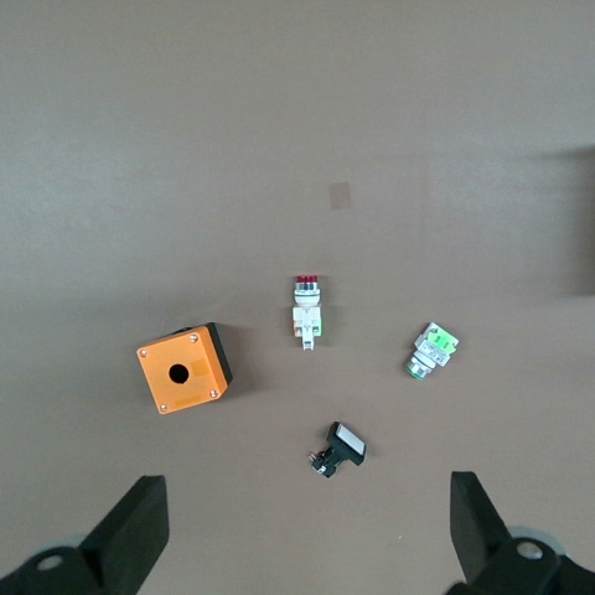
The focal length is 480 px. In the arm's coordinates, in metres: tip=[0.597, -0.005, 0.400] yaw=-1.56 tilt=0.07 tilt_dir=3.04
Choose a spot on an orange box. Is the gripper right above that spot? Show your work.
Orange box: pixel (185, 365)
Where the gripper would land: (336, 302)
Gap right in the picture: about -0.162 m
Gap up in the picture: about -0.055 m
Picture right, in the arm's axes = (cos(yaw), sin(yaw)) = (cos(-1.56), sin(-1.56)) = (0.011, -1.000)
Picture up, in the arm's axes = (-sin(yaw), cos(yaw)) = (1.000, 0.011)
Move = gap right * picture right + gap up * picture up = -0.162 * (0.011, -1.000) + (-0.055) * (1.000, 0.011) = (-0.057, 0.161) m
Goal = tip + move = (0.597, -0.005) + (-0.057, 0.161) = (0.540, 0.156) m
Length of the move = sqrt((-0.057)^2 + 0.161^2) = 0.171 m
Lined up (within 0.02 m)? 0.171 >= 0.02, so no
